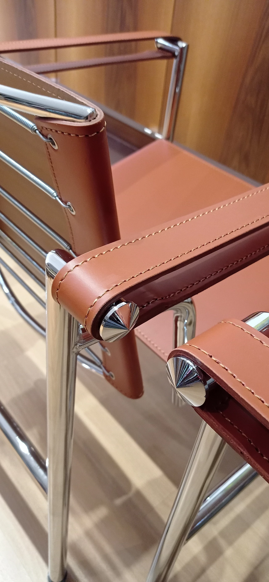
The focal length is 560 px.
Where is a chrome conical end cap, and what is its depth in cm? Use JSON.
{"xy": [186, 381], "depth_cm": 34.9}
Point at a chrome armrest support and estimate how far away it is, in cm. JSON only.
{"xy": [173, 81], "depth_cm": 79.0}
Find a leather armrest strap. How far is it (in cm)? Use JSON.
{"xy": [99, 62], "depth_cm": 72.4}
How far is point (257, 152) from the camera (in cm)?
93.5
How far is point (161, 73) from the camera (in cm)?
107.1
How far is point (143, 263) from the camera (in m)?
0.39
